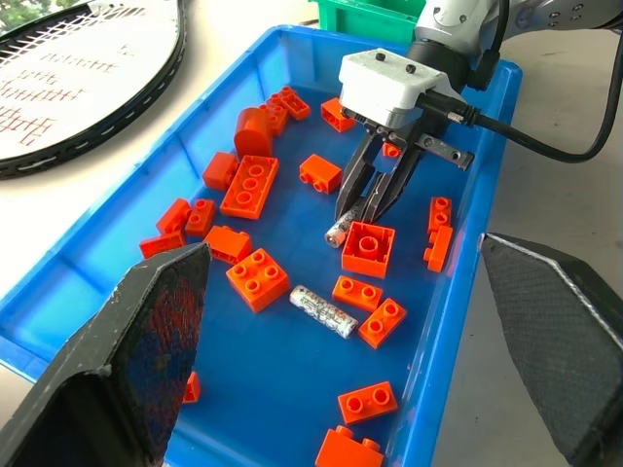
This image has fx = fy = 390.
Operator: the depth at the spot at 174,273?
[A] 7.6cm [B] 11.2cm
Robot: [A] 7.6cm
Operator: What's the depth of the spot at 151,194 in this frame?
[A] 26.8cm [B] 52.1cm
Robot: [A] 26.8cm
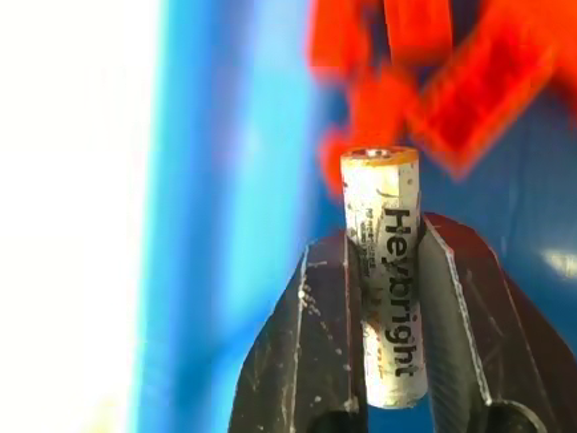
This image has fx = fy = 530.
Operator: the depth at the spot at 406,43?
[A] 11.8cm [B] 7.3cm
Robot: [A] 11.8cm
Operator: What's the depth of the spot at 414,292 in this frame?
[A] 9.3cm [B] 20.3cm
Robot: [A] 9.3cm
